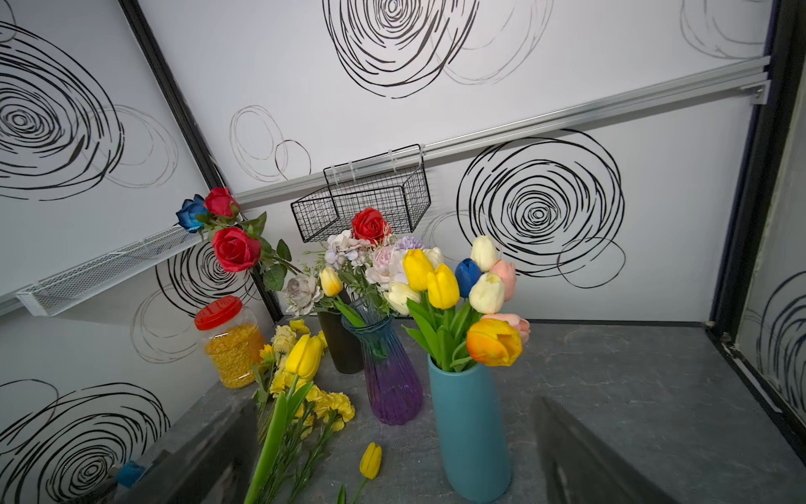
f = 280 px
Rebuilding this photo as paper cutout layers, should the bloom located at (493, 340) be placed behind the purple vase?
no
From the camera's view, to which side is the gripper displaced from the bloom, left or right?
left
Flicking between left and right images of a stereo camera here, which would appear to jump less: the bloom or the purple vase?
the purple vase
